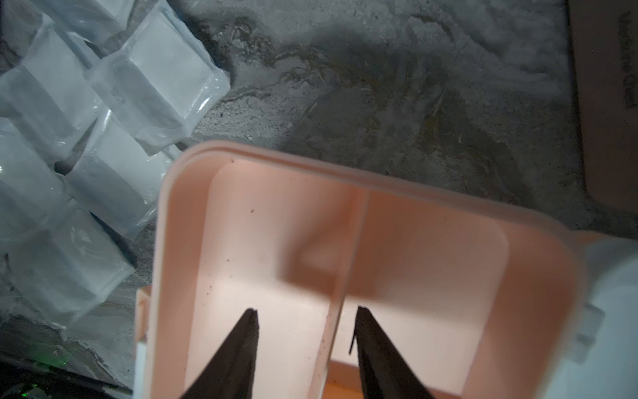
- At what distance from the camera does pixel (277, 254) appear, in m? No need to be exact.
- 0.12m
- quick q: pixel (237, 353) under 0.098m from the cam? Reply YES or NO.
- YES
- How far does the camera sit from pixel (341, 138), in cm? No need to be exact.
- 21cm
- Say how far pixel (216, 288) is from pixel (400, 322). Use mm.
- 99mm
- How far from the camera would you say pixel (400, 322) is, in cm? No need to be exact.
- 11cm
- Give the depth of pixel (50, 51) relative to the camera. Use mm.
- 220mm
